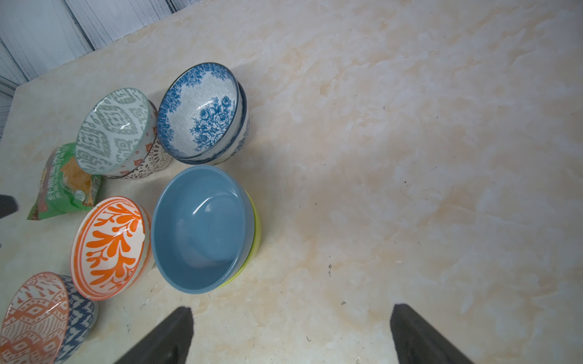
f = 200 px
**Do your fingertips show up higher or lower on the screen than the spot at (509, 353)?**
The fingertips are higher in the frame.

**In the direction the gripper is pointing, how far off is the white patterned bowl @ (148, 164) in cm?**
19.4 centimeters along the approach axis.

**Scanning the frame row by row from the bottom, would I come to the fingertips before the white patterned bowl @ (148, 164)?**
Yes.

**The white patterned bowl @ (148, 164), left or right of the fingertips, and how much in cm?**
Looks like 19.0 centimeters to the left.

